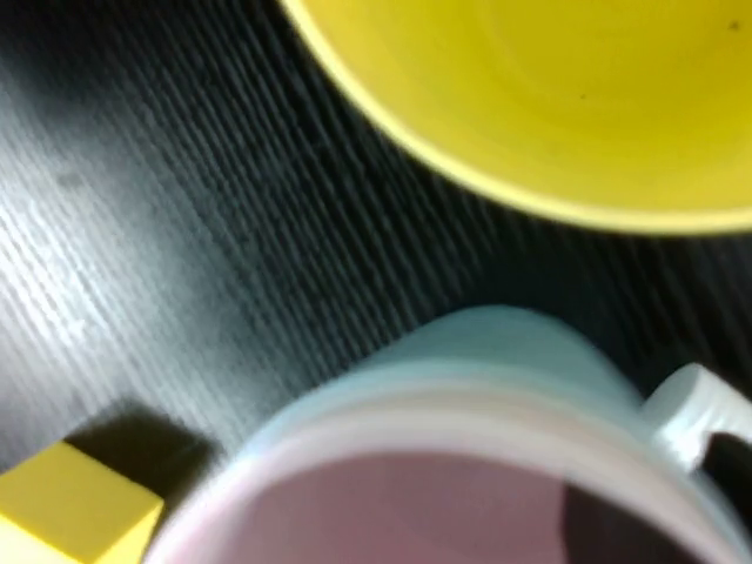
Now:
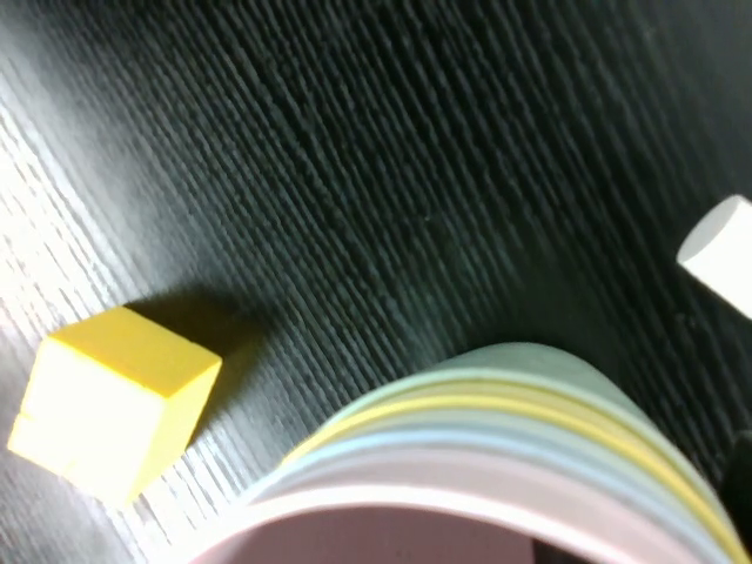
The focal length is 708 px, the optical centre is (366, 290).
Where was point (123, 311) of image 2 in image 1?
[60, 451]
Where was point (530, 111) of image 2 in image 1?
[479, 259]
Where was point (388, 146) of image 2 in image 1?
[332, 289]
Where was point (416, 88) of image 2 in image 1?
[360, 232]
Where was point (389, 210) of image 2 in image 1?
[334, 355]
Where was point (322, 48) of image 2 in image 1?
[262, 189]
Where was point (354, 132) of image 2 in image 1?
[296, 273]
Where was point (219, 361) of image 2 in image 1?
[159, 503]
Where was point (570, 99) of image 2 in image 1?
[520, 248]
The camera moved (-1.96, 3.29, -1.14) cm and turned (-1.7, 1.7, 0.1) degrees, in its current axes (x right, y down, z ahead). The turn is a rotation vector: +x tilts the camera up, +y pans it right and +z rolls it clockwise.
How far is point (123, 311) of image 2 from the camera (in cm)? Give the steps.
In image 1: (60, 451)
Lens distortion: small
With the camera's turn undone = (60, 451) rotated by (1.7, -1.7, -0.1) degrees = (37, 432)
Disparity in y = 432 - 311 = 121 px
Pixels from centre = 432 - 290 = 142 px
Depth = (focal length · move down - pixels from centre · move ahead) / disparity = (708 · 3.29 - 142 · (-1.14)) / 121 = (2329.32 - (-161.88)) / 121 = 2491.2 / 121 = 20.6 cm
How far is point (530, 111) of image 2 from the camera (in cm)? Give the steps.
In image 1: (479, 259)
Lens distortion: small
With the camera's turn undone = (479, 259) rotated by (1.7, -1.7, -0.1) degrees = (458, 238)
Disparity in y = 238 - 111 = 127 px
Pixels from centre = 238 - 290 = -52 px
Depth = (focal length · move down - pixels from centre · move ahead) / disparity = (708 · 3.29 - (-52) · (-1.14)) / 127 = (2329.32 - 59.28) / 127 = 2270.04 / 127 = 17.9 cm
